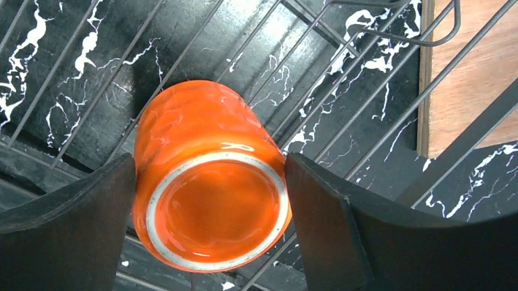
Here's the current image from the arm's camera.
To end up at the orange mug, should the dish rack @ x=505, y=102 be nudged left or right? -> left
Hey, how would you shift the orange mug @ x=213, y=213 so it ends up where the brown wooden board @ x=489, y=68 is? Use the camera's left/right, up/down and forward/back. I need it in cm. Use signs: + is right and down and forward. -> 21.5, -8.5, 9.3
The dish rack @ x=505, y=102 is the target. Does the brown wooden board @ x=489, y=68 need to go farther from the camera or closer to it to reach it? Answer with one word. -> closer
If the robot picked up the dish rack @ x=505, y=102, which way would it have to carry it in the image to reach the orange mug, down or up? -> down
